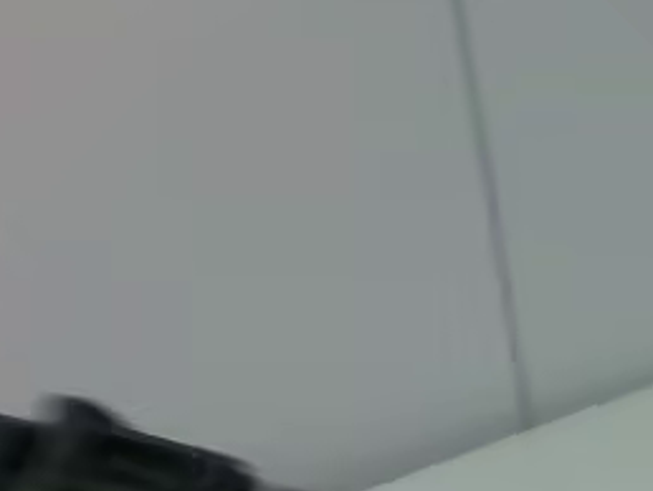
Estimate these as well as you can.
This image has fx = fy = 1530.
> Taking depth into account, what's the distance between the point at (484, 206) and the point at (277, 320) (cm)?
I get 16.3 cm.
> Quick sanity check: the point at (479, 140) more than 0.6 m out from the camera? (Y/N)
Y.
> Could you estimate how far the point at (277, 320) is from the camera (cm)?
Estimated at 93.3 cm.
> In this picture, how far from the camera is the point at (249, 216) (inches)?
The point at (249, 216) sits about 36.4 in away.
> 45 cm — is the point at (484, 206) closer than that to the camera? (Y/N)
N.
